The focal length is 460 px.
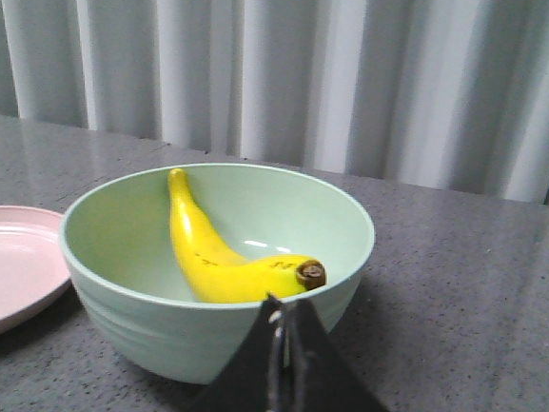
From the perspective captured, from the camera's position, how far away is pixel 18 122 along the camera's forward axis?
80.7 cm

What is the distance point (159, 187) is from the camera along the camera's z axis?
369 mm

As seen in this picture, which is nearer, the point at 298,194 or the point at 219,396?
the point at 219,396

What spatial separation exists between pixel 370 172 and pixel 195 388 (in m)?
0.44

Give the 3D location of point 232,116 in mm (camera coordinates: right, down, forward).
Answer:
(-62, -132, 691)

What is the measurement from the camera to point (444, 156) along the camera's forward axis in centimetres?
60.8

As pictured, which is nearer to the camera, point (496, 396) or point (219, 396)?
point (219, 396)

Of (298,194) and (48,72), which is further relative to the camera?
(48,72)

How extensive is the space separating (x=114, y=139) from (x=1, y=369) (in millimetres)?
501

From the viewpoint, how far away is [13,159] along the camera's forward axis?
2.114ft

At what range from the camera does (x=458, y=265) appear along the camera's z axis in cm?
44.5

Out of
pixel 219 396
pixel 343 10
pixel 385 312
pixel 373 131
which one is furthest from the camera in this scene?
pixel 373 131

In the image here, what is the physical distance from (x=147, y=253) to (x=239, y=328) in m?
0.16

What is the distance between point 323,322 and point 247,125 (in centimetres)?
46.6

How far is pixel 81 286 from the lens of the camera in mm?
247

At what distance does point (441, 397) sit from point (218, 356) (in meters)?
0.16

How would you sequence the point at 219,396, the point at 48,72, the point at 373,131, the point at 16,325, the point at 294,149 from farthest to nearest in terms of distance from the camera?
the point at 48,72, the point at 294,149, the point at 373,131, the point at 16,325, the point at 219,396

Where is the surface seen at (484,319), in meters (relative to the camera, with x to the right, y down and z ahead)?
(0.169, 0.091, 0.372)

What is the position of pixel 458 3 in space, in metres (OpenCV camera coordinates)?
(0.214, -0.236, 0.541)

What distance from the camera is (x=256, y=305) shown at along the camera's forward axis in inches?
8.44

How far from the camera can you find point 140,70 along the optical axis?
721 millimetres

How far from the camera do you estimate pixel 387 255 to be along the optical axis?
1.504 ft

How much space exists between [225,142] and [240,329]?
0.52 m
